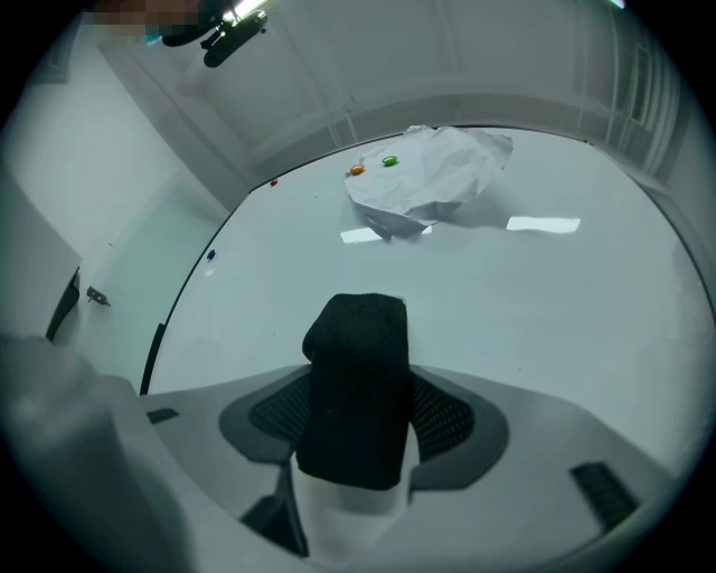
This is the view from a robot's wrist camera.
Operator: Looking at this photo, what's the depth of point (373, 393)?
Robot: 86 millimeters
Operator: How far is the black eraser at (355, 385) from me, looking through this camera?
Robot: 88 millimeters
Operator: How far off is point (496, 244) from whoever took this picture?
Robot: 120 millimeters
Operator: In terms of distance from the camera, by what margin does point (314, 184) exceed point (374, 285)?
Robot: 188 millimeters
Operator: Is the separation between point (386, 217) and the camera under 81 millimeters?
Robot: No
